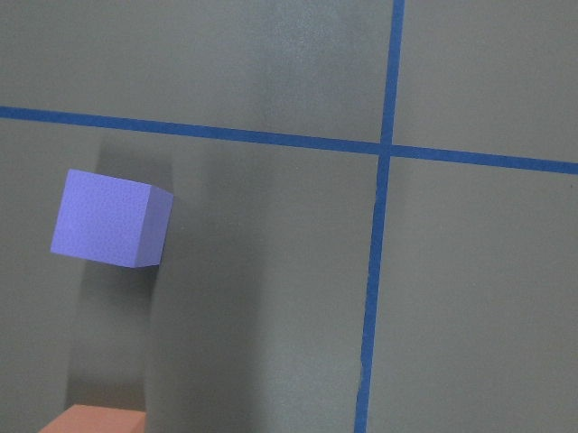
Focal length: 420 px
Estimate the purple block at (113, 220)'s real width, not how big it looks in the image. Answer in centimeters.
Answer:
7.9 cm
